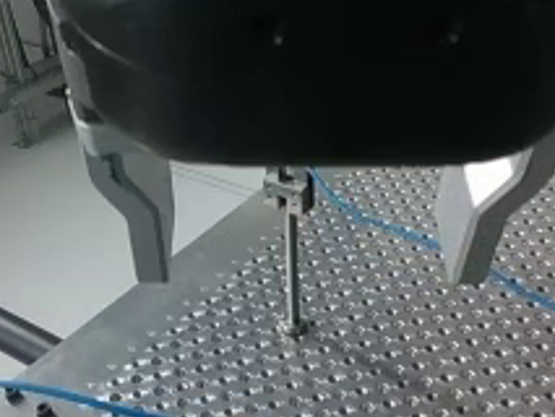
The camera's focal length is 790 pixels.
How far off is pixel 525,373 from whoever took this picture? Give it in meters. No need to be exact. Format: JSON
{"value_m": 0.52}

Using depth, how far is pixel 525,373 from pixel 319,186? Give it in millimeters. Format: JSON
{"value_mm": 273}

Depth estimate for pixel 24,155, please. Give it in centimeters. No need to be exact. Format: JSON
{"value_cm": 226}

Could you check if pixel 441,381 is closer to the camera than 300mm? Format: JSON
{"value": false}

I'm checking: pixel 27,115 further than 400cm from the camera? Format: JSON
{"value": false}

